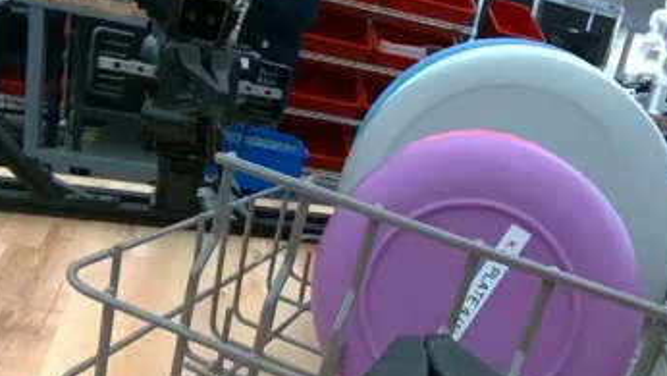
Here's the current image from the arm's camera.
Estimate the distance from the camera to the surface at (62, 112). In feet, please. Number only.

9.4

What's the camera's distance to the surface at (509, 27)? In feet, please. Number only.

13.4

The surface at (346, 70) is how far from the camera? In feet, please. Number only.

11.9

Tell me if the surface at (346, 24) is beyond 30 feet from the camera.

no

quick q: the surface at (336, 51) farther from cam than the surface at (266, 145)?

yes

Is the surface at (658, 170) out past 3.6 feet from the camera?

no

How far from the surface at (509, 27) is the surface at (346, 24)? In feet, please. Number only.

3.8

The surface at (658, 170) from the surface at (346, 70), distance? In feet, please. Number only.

10.6

